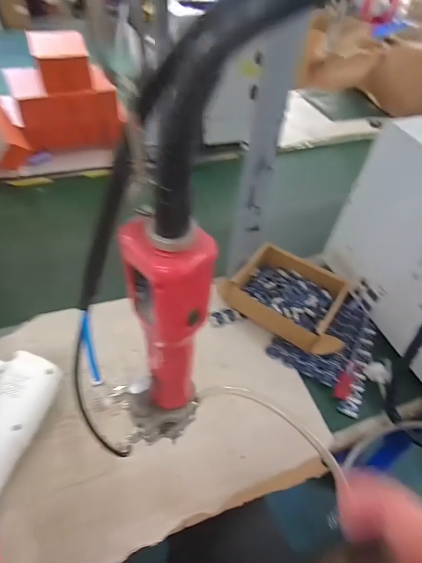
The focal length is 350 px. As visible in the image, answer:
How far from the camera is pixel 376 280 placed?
58.6 centimetres

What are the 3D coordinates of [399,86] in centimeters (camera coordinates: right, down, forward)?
(54.8, -55.5, 109.3)

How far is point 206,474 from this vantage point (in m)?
0.443

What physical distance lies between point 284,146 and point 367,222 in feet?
1.877

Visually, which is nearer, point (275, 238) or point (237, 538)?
point (237, 538)

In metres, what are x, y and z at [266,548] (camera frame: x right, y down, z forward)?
(0.081, 0.385, 0.459)

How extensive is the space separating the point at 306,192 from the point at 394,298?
734mm

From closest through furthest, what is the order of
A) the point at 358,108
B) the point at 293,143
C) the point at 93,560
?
the point at 93,560 → the point at 293,143 → the point at 358,108

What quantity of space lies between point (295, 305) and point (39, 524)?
461 millimetres

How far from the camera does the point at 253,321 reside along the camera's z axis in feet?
1.889

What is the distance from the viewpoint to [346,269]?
2.078 ft

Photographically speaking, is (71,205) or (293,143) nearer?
(71,205)

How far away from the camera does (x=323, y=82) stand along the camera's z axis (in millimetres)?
1336

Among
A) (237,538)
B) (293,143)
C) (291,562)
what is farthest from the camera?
(293,143)

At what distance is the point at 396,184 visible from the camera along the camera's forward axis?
52.2cm

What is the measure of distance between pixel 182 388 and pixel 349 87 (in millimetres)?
1331

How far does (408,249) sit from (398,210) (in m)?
0.059

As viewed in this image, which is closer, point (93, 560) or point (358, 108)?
point (93, 560)

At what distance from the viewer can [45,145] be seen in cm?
89.1

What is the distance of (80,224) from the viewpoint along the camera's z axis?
87.5cm

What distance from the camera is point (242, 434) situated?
1.532 ft

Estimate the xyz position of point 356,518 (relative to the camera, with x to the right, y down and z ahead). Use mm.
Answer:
(88, 143, 195)

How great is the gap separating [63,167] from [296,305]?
2.151 feet
